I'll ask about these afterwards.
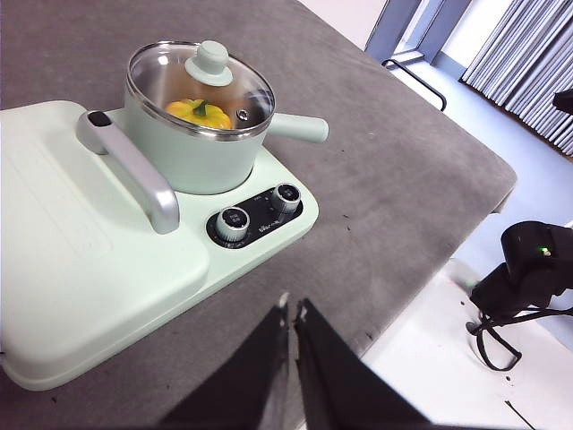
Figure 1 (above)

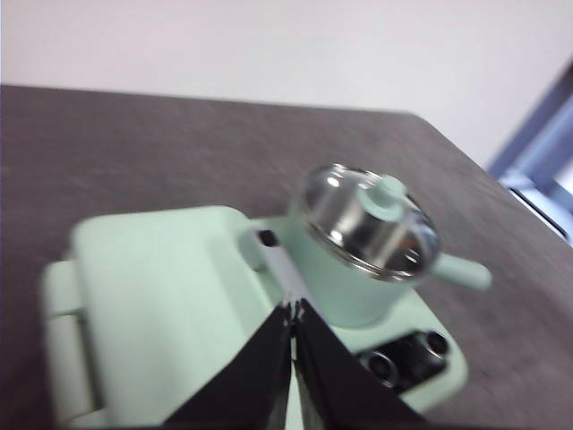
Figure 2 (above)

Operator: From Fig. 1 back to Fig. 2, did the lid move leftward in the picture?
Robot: no
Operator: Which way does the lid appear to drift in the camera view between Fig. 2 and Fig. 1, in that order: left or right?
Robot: left
